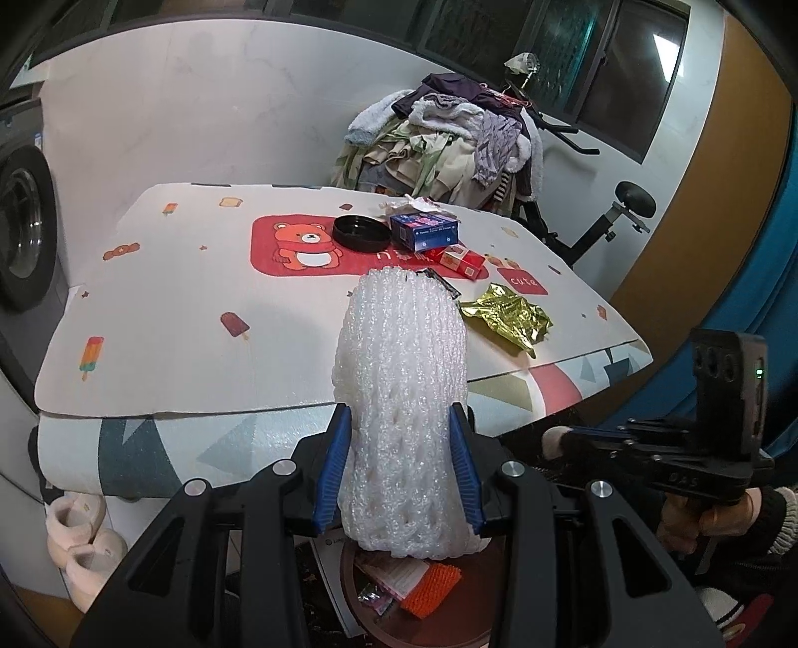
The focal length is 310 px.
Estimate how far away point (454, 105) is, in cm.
84.7
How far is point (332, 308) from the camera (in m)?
0.332
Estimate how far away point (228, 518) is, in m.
0.060
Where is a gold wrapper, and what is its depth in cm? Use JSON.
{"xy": [505, 311], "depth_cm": 38.6}
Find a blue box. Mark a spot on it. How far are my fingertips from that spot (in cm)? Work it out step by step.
Where the fingertips would meet: pixel (396, 411), depth ≈ 13.1 cm
Blue box: pixel (419, 230), depth ≈ 42.8 cm
Ahead = object depth − fingertip depth = 42.8 − 13.1 = 29.7 cm
Right of the fingertips ≈ 3.4 cm
Down from the fingertips ≈ -18.1 cm
Total distance = √(ahead² + right² + down²) = √(29.7² + 3.4² + (-18.1)²) = 34.9 cm
